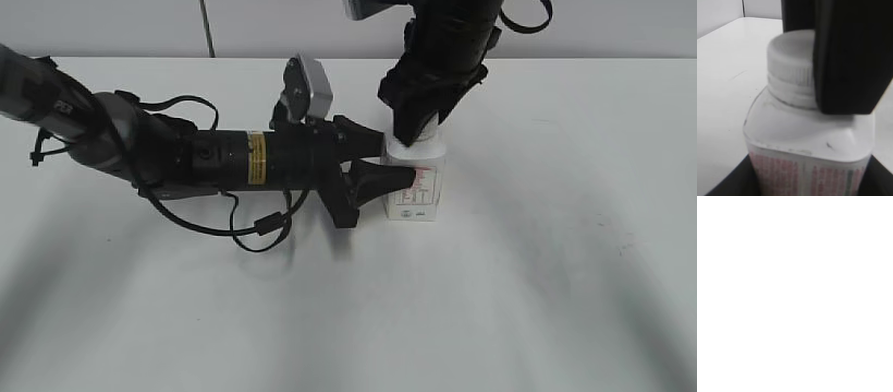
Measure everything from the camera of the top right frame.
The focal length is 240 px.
Input: Give the up/down error between the gripper's forward axis and the cap at 789,63, measured in the wrist camera view.
Output: 57 mm up
Input: How far sideways must you move the gripper to be aligned with the cap at 789,63?
Output: 8 mm left
